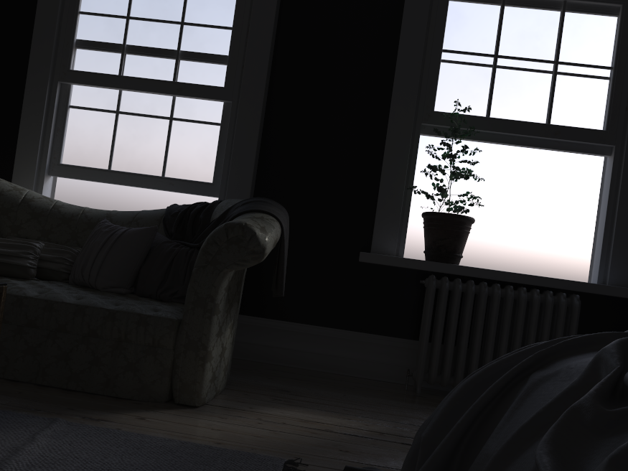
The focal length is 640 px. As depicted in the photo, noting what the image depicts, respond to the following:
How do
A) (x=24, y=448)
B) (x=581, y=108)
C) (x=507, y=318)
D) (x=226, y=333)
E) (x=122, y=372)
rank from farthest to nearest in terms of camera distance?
1. (x=581, y=108)
2. (x=507, y=318)
3. (x=226, y=333)
4. (x=122, y=372)
5. (x=24, y=448)

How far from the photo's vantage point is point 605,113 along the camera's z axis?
15.1 feet

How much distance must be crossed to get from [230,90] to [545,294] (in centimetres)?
268

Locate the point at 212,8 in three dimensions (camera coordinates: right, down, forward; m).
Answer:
(-0.77, -1.71, 4.85)

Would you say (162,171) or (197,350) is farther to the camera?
(162,171)

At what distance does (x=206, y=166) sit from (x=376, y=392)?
6.86ft

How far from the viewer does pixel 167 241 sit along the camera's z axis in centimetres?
388

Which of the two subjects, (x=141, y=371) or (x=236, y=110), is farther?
(x=236, y=110)

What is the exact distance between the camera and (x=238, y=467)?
2.31m

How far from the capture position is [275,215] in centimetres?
348

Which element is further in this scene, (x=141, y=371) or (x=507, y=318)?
(x=507, y=318)

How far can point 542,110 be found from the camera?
182 inches

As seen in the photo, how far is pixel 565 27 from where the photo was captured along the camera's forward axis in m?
4.64

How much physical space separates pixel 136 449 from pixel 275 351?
2.40 m

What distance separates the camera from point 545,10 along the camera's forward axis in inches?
183

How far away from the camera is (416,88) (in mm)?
4644

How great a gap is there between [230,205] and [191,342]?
1091 millimetres

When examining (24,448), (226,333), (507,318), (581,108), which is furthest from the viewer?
(581,108)

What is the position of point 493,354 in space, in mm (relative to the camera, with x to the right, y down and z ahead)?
(1260, 835, 4466)

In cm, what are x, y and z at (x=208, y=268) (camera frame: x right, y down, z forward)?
(-52, 16, 313)

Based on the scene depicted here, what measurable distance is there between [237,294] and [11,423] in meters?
1.40

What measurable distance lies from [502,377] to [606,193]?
3115 millimetres

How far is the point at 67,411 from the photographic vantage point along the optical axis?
9.02ft
